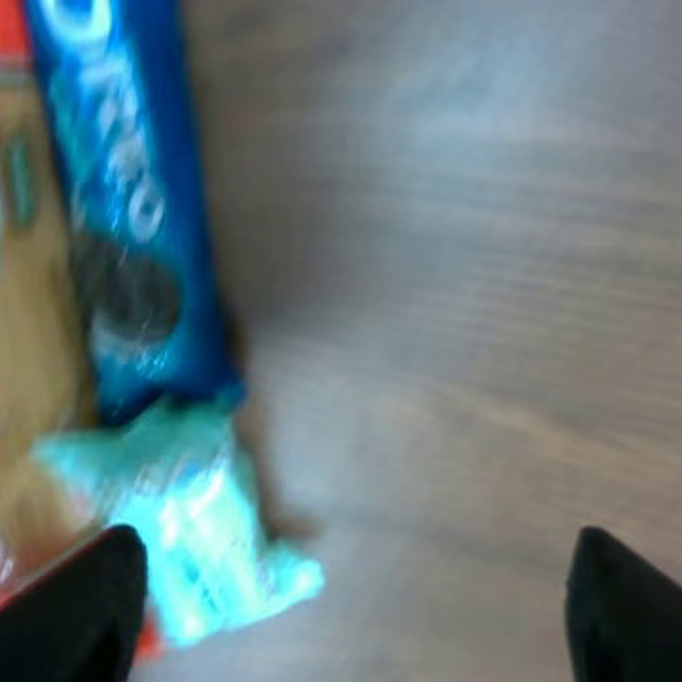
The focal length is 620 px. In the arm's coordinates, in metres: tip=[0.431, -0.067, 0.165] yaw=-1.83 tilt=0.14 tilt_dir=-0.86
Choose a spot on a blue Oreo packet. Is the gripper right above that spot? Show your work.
Blue Oreo packet: at (105, 40)
Where the gripper would land: (315, 286)
Offset right in the picture ≈ -0.063 m
Offset up in the picture ≈ 0.087 m
Picture right, in the arm's axes = (cos(yaw), sin(yaw)) = (cos(-1.83), sin(-1.83)) = (-0.256, -0.967)
Picture up, in the arm's axes = (-sin(yaw), cos(yaw)) = (0.967, -0.256)
Move = offset right × picture right + offset up × picture up = -0.063 × (-0.256, -0.967) + 0.087 × (0.967, -0.256) = (0.100, 0.039) m
Goal = tip + move = (0.431, -0.067) + (0.100, 0.039) = (0.531, -0.028) m
Distance to move = √(0.100² + 0.039²) = 0.107 m
Lined up (within 0.02 m)? 0.107 ≥ 0.02, so no
